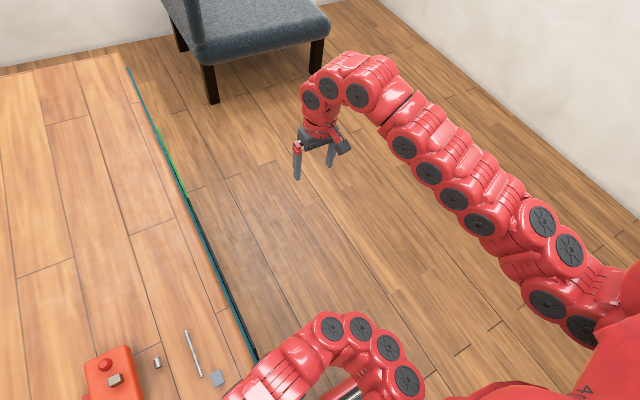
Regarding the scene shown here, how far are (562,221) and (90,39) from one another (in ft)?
13.140

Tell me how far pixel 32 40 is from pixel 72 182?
2.475 metres

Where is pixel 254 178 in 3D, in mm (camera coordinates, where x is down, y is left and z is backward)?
(-149, 454, -2316)

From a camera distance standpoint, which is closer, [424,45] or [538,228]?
[538,228]

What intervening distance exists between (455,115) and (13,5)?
11.505ft

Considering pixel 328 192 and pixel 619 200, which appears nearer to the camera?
pixel 328 192

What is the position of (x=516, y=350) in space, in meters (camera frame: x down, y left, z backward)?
(0.834, -1.089, -1.849)

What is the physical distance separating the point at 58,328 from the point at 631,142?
10.738 ft

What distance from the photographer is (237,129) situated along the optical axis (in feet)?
8.379

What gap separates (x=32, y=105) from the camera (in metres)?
1.228

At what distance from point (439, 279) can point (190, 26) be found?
7.173ft

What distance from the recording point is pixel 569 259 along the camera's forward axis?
1.645 ft

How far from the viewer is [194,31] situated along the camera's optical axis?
6.854ft

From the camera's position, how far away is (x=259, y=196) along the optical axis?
223.8 cm

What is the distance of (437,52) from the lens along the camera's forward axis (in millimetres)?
3423

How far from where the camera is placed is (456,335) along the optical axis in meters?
1.862

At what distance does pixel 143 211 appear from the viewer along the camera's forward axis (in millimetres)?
1035

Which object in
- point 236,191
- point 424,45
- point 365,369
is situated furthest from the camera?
point 424,45

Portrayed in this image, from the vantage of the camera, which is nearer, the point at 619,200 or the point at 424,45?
the point at 619,200

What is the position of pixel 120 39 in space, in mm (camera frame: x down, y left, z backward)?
(-1420, 1765, -2953)

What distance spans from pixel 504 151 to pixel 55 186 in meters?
2.888

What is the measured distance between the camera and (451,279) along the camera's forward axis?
2.046 meters

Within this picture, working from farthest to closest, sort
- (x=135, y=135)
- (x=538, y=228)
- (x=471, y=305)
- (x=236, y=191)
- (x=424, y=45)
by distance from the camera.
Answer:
(x=424, y=45) → (x=236, y=191) → (x=471, y=305) → (x=135, y=135) → (x=538, y=228)
